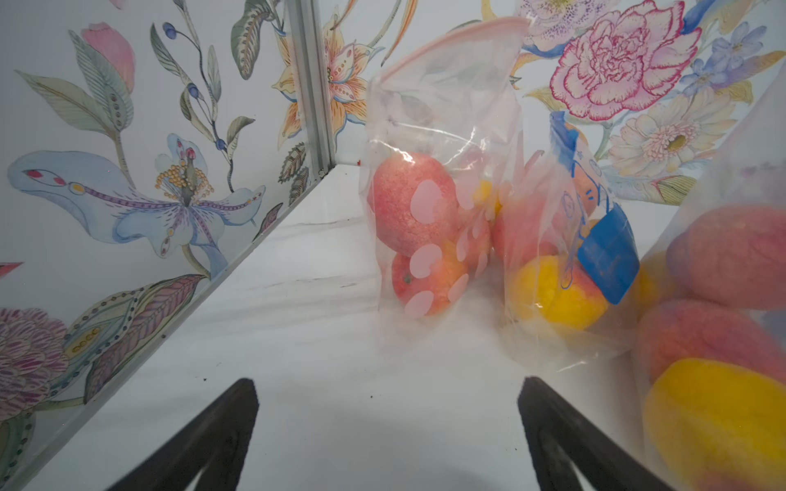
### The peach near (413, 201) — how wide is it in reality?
about 5.4 centimetres

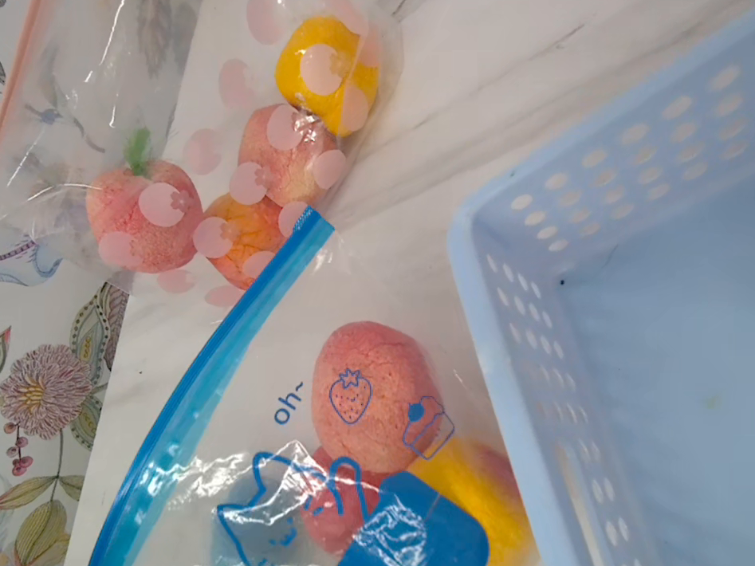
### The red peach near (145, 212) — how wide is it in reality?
about 6.3 centimetres

